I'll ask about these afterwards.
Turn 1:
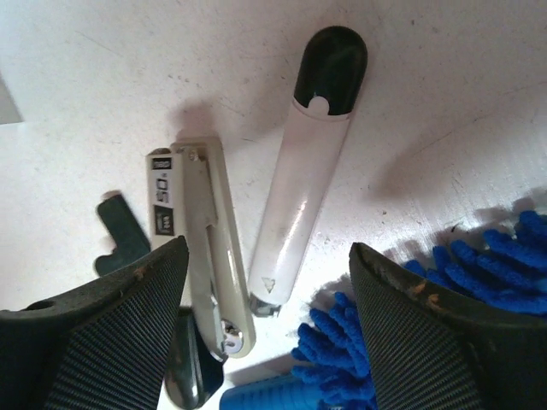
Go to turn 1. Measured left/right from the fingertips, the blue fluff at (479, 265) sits 92 mm right.
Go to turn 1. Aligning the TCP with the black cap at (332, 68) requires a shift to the right.
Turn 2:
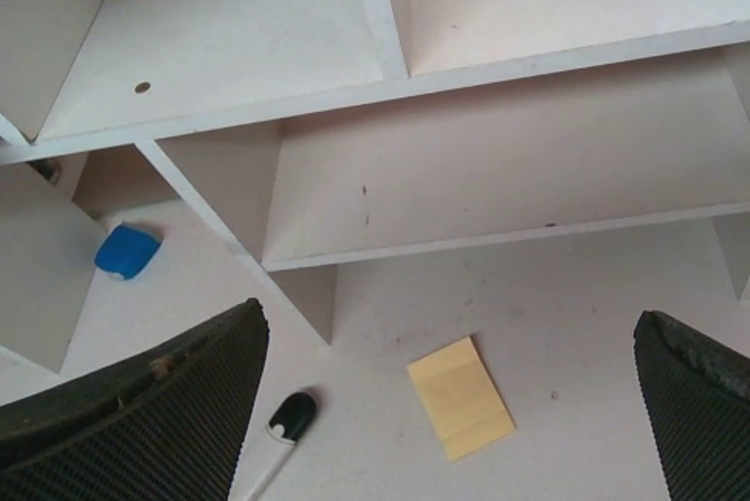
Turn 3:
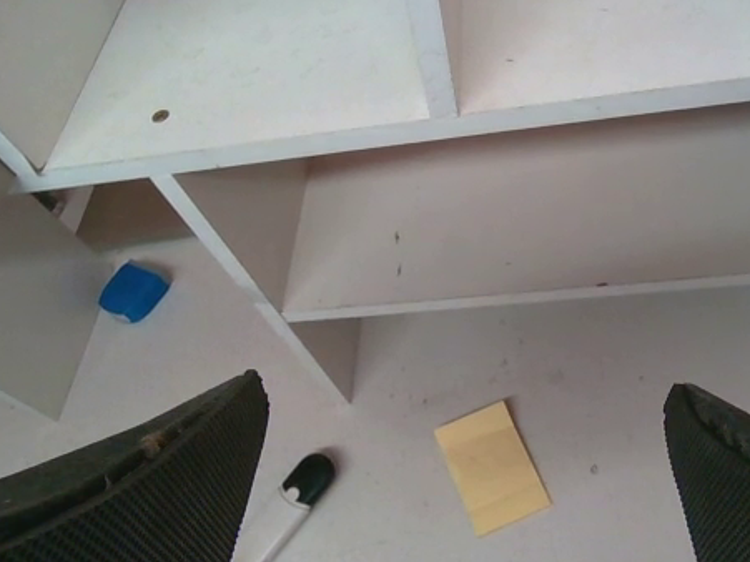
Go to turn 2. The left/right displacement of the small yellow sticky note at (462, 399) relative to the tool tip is 4 mm right.
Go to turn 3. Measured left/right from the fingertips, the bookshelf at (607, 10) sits 56 mm right.
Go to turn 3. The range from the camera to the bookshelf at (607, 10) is 270 mm.
